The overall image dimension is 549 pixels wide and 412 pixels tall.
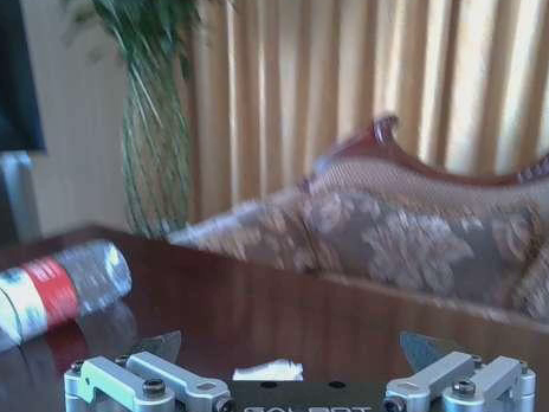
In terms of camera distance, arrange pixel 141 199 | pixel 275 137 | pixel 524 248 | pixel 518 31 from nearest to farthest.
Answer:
pixel 524 248 → pixel 518 31 → pixel 141 199 → pixel 275 137

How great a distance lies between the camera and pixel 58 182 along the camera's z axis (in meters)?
2.59

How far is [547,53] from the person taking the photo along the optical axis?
5.921 feet

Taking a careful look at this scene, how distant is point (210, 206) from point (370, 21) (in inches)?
54.30

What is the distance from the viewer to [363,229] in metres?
1.45

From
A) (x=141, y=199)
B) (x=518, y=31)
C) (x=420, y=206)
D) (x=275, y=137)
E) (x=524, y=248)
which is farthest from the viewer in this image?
(x=275, y=137)

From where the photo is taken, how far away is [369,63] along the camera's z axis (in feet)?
7.18

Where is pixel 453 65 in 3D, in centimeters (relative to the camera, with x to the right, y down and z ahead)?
(75.4, -58.9, 198.6)

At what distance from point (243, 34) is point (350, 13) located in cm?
59.9

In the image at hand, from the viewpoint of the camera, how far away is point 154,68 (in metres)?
1.97

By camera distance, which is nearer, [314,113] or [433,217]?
[433,217]

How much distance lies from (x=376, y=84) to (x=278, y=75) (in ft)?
1.71

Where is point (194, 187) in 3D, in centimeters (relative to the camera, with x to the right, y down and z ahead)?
(-49.3, -11.2, 287.6)

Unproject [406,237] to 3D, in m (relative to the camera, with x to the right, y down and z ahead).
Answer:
(0.397, 0.095, 1.397)

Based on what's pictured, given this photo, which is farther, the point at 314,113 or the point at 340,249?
the point at 314,113

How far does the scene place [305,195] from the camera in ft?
5.83

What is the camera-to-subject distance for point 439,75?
202.0 centimetres

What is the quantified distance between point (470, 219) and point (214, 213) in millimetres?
1743

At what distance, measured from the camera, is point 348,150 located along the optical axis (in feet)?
5.69

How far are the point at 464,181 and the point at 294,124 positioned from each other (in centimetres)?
112.7

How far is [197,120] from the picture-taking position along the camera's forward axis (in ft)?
8.97

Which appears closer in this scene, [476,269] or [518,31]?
[476,269]

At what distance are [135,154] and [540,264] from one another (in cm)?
166.9
